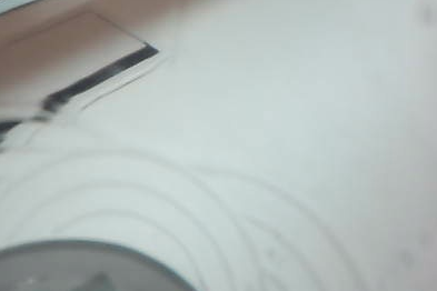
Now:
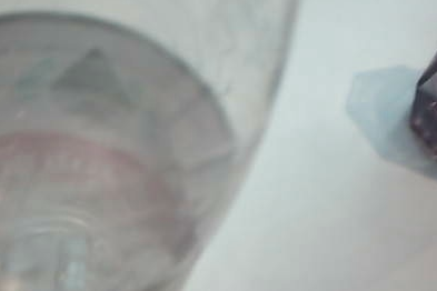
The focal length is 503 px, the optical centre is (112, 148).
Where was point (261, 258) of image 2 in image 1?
out of view
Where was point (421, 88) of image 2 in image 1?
out of view
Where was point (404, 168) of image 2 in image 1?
out of view
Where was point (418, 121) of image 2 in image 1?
out of view
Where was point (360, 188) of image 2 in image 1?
out of view
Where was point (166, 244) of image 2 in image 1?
out of view
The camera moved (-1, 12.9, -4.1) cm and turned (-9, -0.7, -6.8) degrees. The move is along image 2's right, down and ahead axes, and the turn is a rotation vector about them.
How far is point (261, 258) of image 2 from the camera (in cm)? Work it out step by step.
Match in image 1: out of view, so can't triangulate
Depth ≈ 21.3 cm
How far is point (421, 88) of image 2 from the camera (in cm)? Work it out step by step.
Match in image 1: out of view, so can't triangulate
Depth ≈ 25.5 cm
